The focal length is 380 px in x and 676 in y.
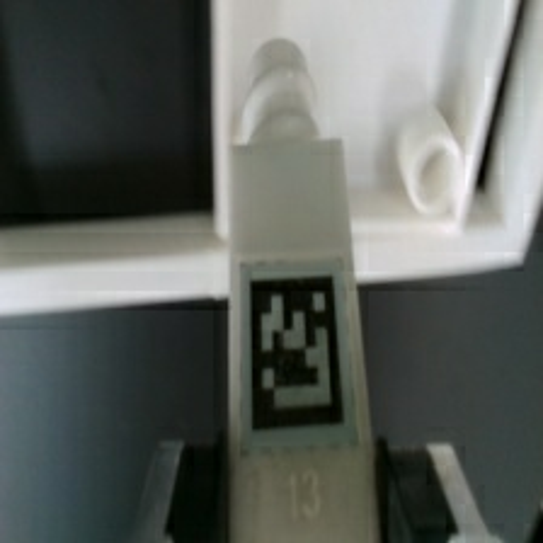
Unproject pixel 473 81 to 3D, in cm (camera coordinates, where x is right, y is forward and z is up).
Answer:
(13.0, 25.1, 6.8)

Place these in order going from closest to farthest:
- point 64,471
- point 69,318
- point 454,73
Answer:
1. point 454,73
2. point 69,318
3. point 64,471

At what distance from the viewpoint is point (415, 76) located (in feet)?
0.81

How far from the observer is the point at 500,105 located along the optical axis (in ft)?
0.84

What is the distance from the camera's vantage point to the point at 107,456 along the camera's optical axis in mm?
332

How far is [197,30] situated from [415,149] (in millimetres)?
151

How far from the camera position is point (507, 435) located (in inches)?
14.44

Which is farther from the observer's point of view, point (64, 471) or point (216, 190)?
point (64, 471)

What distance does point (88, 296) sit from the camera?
257 mm

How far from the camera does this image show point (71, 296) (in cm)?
25.7

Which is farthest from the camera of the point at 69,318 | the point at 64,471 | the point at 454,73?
the point at 64,471

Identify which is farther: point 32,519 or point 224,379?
point 32,519

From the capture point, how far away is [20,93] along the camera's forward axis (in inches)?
9.61

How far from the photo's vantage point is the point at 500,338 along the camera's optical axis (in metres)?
0.33

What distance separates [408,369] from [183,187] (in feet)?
0.68

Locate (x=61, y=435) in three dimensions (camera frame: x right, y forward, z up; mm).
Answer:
(-179, 322, -79)

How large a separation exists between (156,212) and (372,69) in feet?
0.51

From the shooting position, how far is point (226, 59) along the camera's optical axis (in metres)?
0.23

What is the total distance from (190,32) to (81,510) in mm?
267

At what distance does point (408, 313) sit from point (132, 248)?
21.3 cm

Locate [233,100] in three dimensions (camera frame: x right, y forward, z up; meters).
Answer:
(-0.027, 0.246, 0.060)

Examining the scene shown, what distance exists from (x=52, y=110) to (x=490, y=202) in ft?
0.99
